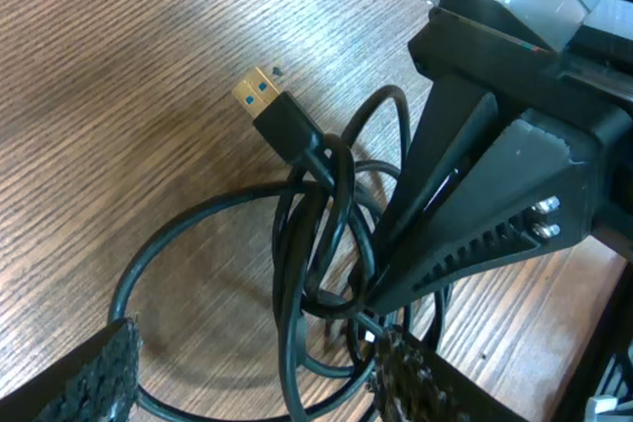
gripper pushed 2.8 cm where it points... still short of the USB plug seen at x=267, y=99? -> Yes
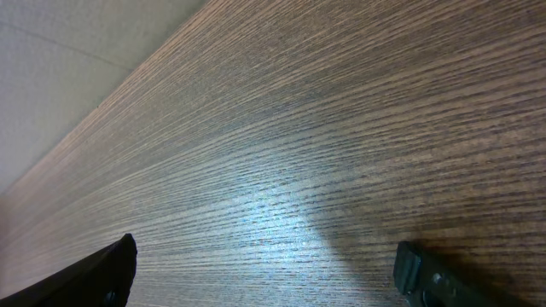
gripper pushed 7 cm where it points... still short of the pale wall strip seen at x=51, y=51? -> Yes
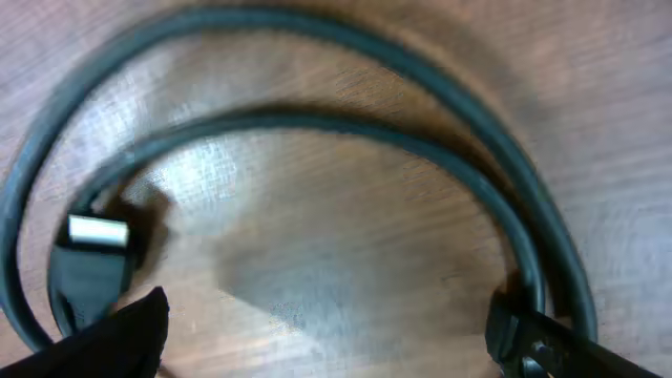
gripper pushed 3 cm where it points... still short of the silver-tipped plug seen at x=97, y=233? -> No
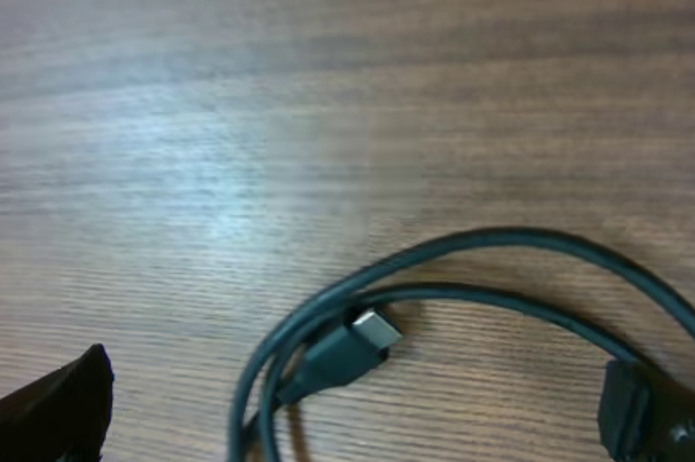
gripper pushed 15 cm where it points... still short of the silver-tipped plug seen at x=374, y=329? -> No
